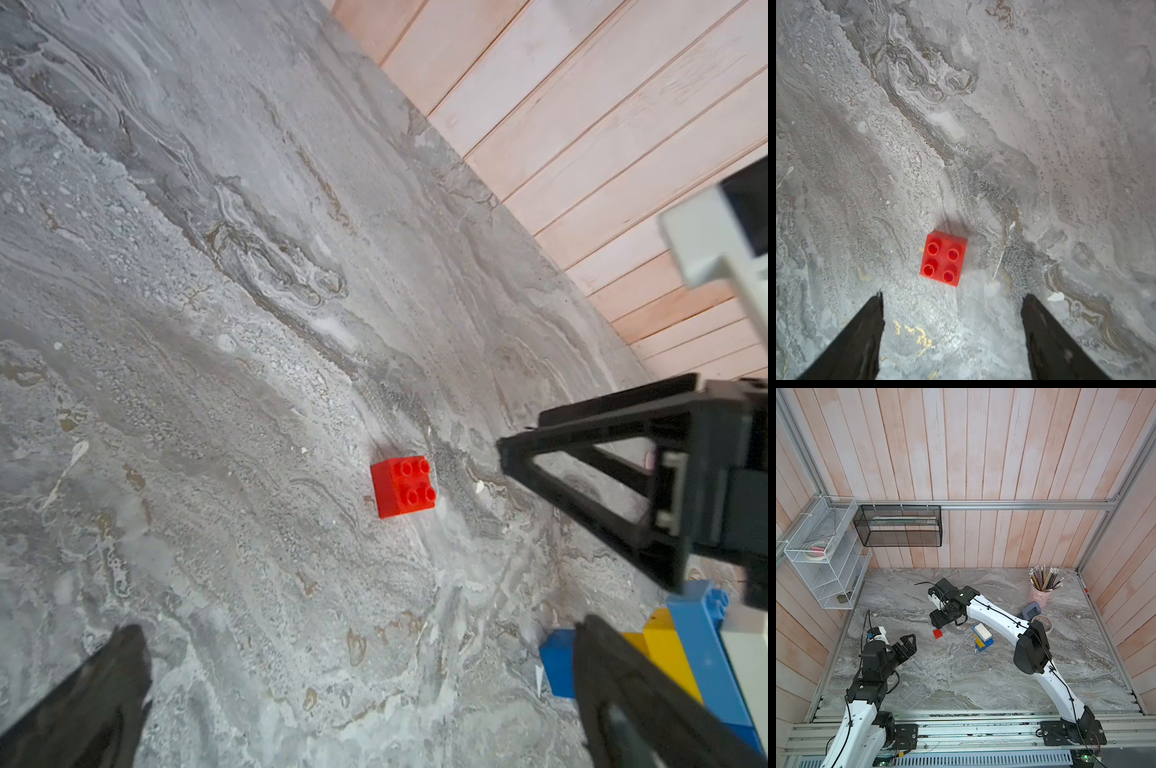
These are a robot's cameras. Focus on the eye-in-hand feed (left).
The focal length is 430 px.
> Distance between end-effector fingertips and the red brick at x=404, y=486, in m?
About 0.165 metres.
